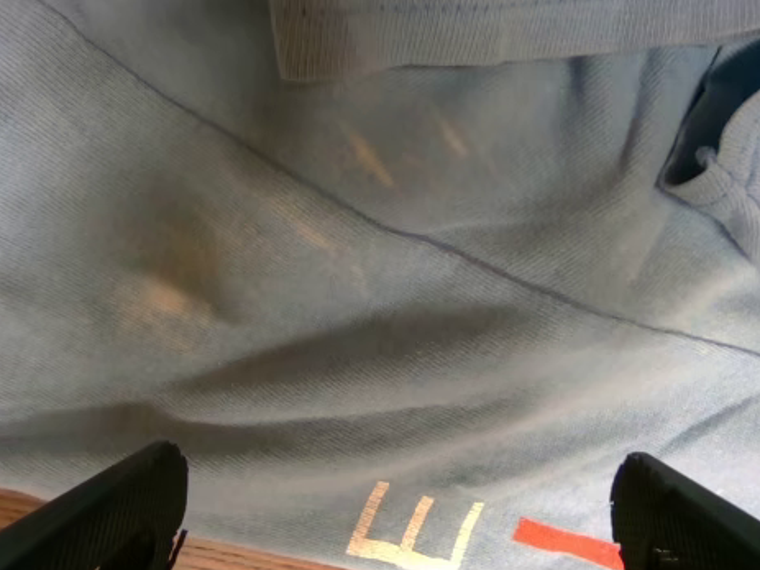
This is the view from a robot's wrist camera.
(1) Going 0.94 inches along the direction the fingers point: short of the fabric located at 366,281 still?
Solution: yes
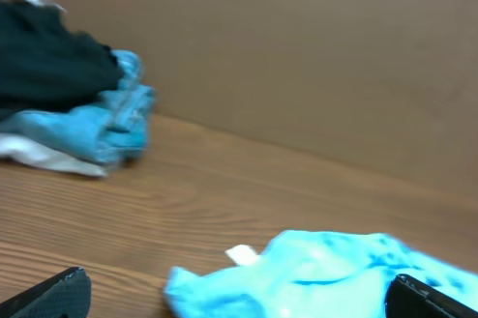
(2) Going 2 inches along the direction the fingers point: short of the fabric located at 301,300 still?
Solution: yes
